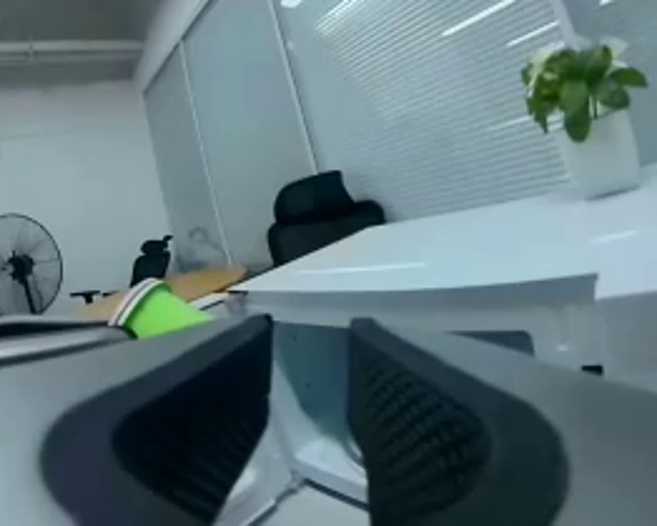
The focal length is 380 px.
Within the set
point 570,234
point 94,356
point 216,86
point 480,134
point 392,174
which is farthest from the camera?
point 216,86

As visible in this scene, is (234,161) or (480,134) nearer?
(480,134)

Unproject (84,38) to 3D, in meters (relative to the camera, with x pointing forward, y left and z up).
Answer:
(2.625, 2.274, 1.879)

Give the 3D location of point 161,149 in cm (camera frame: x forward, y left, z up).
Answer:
(297.5, 144.5, 91.4)

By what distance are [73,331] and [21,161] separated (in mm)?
3564

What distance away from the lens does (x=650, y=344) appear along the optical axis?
0.147 m

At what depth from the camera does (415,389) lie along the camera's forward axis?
89 mm

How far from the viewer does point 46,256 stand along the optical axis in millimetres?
2631

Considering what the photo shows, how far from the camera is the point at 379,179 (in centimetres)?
136.1

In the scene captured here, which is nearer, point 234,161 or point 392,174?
point 392,174

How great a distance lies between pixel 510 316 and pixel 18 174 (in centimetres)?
366.4

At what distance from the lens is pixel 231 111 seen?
1972 mm

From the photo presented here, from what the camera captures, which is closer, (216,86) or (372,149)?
(372,149)

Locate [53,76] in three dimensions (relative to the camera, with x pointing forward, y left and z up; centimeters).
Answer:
(266.6, 253.9, 151.7)

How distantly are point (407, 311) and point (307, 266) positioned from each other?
18.0cm

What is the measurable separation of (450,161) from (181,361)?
3.854 ft

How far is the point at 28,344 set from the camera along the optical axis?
0.489 ft

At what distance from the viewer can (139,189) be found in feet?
10.310

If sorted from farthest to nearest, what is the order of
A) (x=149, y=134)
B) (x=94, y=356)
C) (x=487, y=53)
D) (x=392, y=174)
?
(x=149, y=134) → (x=392, y=174) → (x=487, y=53) → (x=94, y=356)

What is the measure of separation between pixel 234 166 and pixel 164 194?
1.421 metres

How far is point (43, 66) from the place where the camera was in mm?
2605

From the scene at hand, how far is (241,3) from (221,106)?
0.624m

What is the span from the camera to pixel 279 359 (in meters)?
0.436
